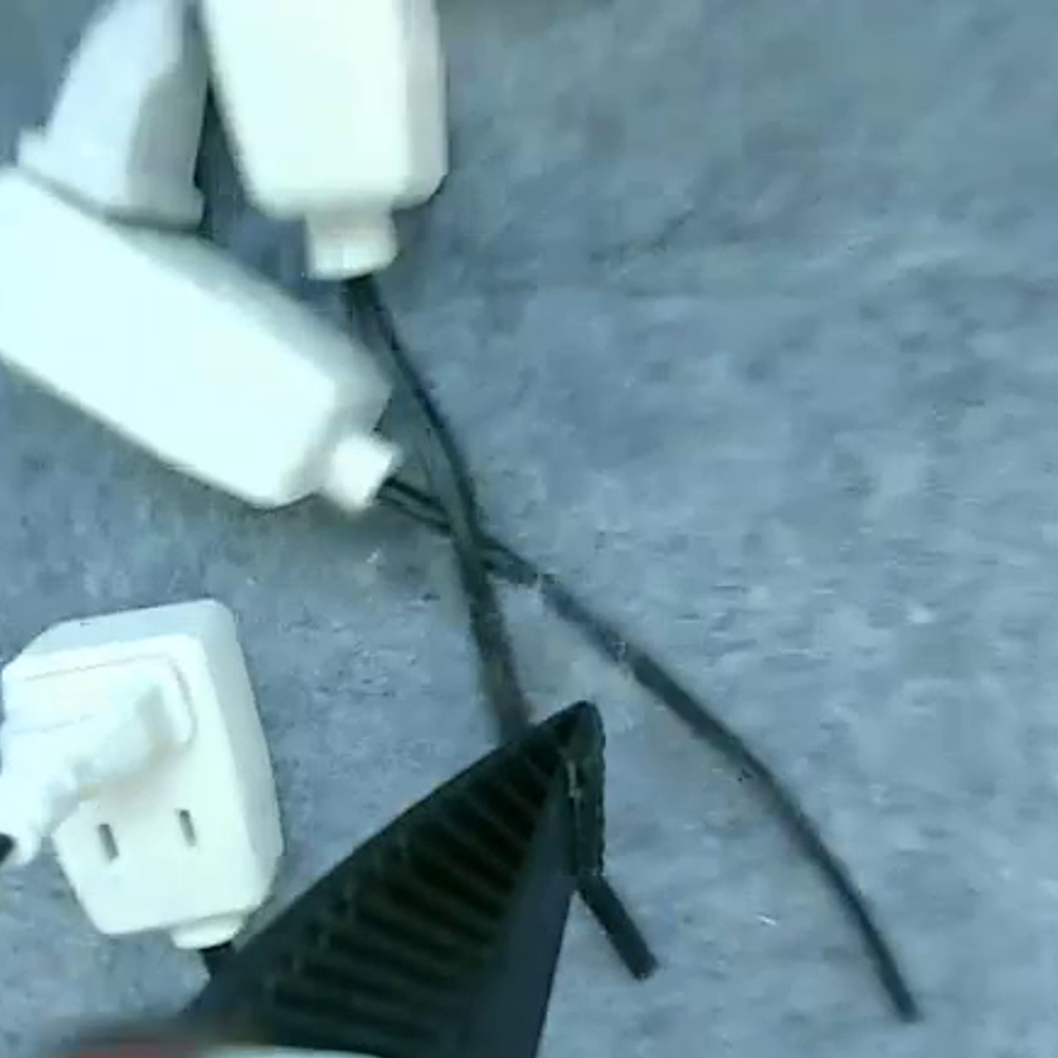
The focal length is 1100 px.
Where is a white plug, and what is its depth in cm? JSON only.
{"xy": [132, 740], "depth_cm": 15.7}
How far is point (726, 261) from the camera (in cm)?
14.9
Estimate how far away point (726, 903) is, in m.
0.19
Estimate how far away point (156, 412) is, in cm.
13.2
